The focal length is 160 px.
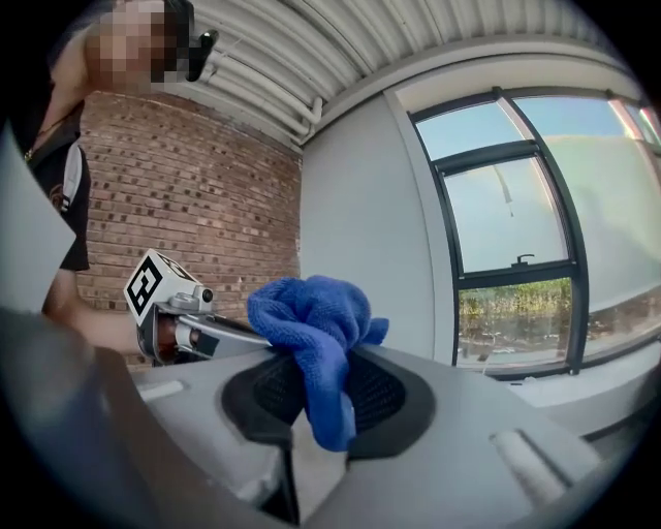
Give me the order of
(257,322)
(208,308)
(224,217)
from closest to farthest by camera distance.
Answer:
(257,322) < (208,308) < (224,217)

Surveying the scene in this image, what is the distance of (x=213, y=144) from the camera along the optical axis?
32.86 inches

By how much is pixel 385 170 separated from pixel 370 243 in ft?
1.654

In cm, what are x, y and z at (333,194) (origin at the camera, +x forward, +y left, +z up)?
(120.6, -0.3, 57.4)

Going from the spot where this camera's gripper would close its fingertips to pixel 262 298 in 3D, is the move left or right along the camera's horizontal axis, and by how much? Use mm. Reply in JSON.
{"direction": "left", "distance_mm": 33}

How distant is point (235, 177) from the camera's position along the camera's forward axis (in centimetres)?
99.3

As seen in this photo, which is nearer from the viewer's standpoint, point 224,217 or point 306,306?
point 306,306

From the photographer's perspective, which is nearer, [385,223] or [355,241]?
[385,223]

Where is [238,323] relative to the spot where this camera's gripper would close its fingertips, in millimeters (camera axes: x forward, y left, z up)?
(65, 112, -21)

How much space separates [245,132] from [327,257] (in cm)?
135.9

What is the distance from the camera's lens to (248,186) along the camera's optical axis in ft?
3.516

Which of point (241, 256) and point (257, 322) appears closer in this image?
point (257, 322)

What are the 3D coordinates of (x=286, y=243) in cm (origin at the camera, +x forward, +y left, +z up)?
(131.9, 40.0, 19.0)

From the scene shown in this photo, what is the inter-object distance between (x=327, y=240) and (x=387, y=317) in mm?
707

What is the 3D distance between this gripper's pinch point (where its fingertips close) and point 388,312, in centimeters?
85.0

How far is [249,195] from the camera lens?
3.544 feet

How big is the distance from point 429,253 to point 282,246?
1084 mm

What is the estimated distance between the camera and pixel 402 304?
812 mm

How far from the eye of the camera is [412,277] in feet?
2.582

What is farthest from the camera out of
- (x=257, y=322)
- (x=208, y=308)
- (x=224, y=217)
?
(x=224, y=217)

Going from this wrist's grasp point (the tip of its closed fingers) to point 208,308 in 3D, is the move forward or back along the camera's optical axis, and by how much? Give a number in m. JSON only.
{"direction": "forward", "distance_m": 0.061}

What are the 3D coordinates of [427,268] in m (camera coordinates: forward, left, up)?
(0.741, -0.491, -0.015)

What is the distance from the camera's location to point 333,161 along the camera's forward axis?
4.071 feet

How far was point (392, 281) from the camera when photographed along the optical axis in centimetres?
85.7

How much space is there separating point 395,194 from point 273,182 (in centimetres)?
103.9

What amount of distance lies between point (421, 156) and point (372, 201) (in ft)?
1.395

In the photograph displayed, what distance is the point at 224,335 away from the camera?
0.382ft
